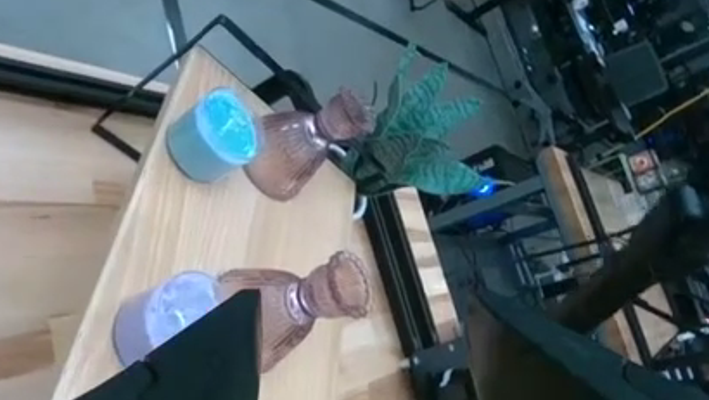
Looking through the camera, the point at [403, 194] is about 96.1 cm away.
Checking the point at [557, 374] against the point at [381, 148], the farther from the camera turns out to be the point at [381, 148].
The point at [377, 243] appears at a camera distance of 83.8 cm.
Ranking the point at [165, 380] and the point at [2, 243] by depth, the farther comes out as the point at [2, 243].
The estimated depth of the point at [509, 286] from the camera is 311.6 cm.
